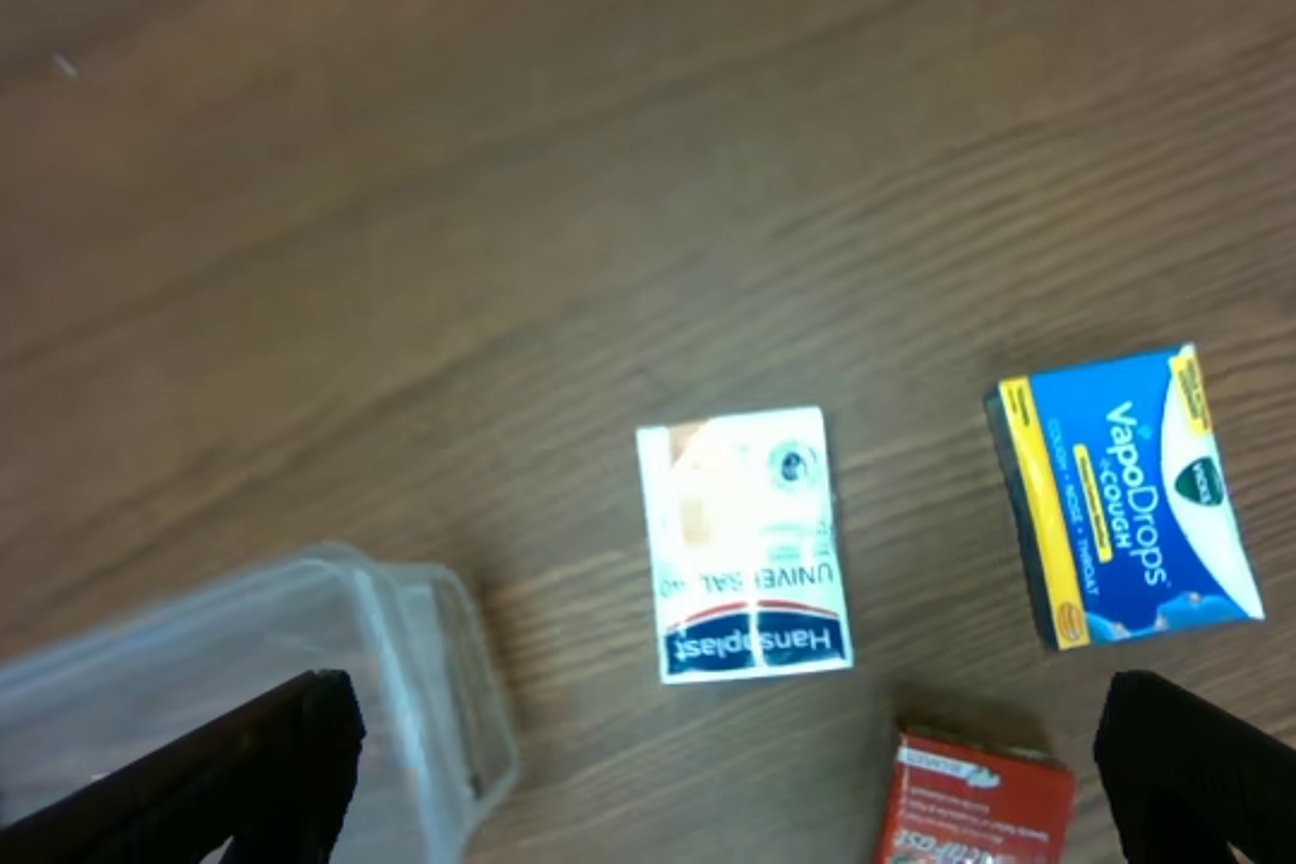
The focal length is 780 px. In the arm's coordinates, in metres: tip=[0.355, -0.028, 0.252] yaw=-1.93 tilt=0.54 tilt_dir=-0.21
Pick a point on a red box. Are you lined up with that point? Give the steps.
Red box: at (978, 807)
Where the gripper would land: (769, 572)
Error right in the image ≈ 0.083 m
Error up in the image ≈ -0.092 m
Image right, in the arm's axes = (cos(yaw), sin(yaw)) = (cos(-1.93), sin(-1.93)) = (-0.352, -0.936)
Image up, in the arm's axes = (-sin(yaw), cos(yaw)) = (0.936, -0.352)
Move = error right * image right + error up * image up = 0.083 * (-0.352, -0.936) + (-0.092) * (0.936, -0.352) = (-0.115, -0.045) m
New position = tip + move = (0.355, -0.028) + (-0.115, -0.045) = (0.240, -0.073) m
Length of the move = sqrt((-0.115)^2 + (-0.045)^2) = 0.123 m
Lined up (within 0.02 m)? 0.123 >= 0.02, so no
